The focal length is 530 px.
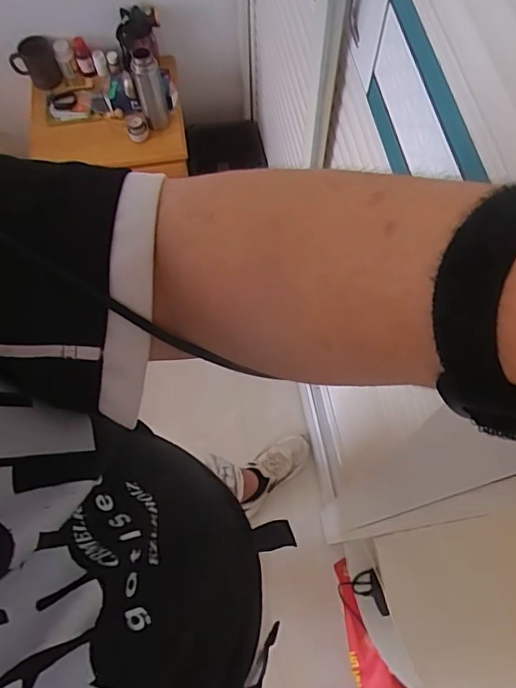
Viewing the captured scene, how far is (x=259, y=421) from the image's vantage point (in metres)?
1.637

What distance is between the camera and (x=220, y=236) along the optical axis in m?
0.222

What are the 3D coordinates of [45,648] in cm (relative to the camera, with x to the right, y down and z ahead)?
(-10.2, 14.6, 26.5)

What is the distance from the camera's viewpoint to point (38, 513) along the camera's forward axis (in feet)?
0.921

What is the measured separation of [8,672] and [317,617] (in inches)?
52.42

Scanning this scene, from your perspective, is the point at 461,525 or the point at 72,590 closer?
the point at 72,590

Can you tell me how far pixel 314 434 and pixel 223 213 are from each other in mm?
1385

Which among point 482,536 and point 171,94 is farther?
point 171,94

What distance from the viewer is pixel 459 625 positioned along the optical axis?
2.961ft

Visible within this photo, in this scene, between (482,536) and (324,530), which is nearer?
(482,536)

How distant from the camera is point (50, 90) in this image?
1.490m

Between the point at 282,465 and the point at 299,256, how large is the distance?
4.464 feet

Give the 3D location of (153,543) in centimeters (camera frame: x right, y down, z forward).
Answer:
(-7.5, 14.4, 39.4)

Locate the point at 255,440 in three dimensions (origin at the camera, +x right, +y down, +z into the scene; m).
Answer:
(-0.006, 0.293, 1.644)

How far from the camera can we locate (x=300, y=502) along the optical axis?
148.9 centimetres

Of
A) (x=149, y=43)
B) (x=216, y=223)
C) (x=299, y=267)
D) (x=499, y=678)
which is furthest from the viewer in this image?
(x=149, y=43)

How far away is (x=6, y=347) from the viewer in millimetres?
257

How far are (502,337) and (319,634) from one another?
1492 millimetres

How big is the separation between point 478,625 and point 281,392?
837mm

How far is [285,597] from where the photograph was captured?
4.716 feet

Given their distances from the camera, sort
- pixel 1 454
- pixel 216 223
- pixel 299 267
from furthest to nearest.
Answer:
pixel 1 454 > pixel 216 223 > pixel 299 267

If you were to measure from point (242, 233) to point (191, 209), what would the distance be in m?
0.040

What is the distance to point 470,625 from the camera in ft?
2.937
